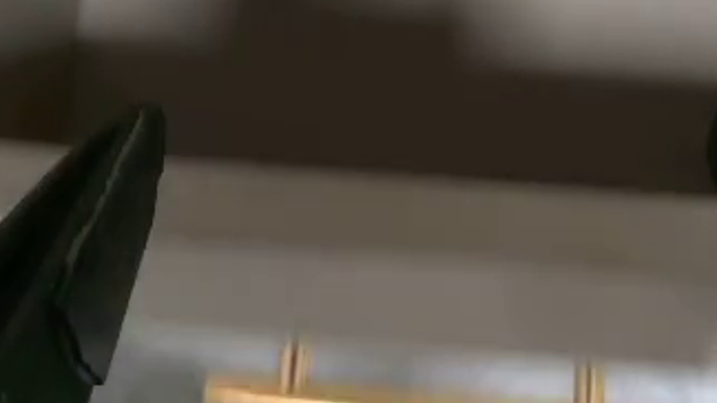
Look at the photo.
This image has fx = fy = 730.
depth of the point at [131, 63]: 30 centimetres
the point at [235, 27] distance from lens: 30 centimetres
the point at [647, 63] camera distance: 29 centimetres
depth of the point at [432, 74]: 29 centimetres
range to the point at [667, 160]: 29 centimetres
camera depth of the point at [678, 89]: 28 centimetres
